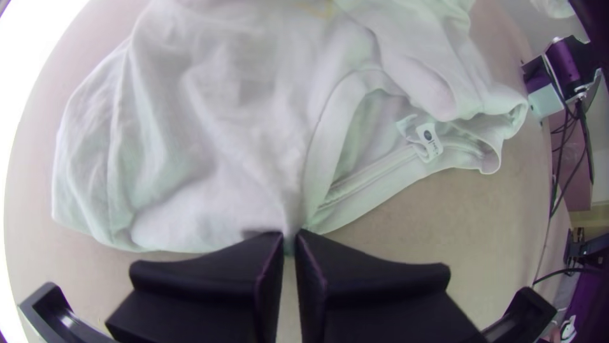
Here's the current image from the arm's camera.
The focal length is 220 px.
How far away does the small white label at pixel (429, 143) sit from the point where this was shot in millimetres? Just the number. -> 127
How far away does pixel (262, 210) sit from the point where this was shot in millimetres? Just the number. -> 96
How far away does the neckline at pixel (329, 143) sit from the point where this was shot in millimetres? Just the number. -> 109
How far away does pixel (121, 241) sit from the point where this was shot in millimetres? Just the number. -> 88
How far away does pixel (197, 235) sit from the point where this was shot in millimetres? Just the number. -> 93
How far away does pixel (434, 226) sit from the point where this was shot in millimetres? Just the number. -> 127
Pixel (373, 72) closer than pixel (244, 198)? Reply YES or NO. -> NO
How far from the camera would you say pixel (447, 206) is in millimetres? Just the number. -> 130
